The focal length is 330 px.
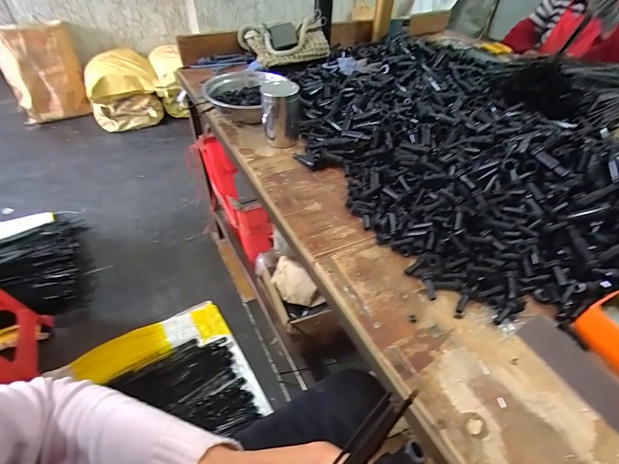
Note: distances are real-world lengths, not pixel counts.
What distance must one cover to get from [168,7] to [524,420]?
102.11 inches

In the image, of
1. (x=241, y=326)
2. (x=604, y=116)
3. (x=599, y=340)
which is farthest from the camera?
(x=241, y=326)

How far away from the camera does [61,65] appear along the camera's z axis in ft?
6.431

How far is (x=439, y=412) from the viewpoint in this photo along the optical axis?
366 mm

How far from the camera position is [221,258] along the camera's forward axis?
1425 millimetres

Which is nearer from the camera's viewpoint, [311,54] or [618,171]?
[618,171]

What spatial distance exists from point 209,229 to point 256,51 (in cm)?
78.9

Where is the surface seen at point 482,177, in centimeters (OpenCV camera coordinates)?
(27.9, -8.8, 53.9)

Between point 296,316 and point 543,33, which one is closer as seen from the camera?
point 296,316

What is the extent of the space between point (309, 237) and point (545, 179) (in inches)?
15.85

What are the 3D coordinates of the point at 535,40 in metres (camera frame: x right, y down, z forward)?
(0.934, -0.790, 1.379)

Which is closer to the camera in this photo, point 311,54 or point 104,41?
point 311,54

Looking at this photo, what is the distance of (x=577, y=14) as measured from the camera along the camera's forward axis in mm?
1242

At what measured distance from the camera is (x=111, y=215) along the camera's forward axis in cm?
166.0

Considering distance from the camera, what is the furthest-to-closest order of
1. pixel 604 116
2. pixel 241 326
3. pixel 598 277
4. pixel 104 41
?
pixel 104 41
pixel 241 326
pixel 604 116
pixel 598 277

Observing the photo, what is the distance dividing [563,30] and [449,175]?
4.236ft

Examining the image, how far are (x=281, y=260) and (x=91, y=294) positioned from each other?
80.3 cm

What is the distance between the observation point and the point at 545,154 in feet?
1.868

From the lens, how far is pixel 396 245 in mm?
525

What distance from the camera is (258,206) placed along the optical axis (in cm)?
97.8

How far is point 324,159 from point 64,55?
208.2cm

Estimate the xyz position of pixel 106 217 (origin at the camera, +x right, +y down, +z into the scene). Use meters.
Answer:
(-0.994, -0.069, 1.637)

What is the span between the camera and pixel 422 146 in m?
0.635
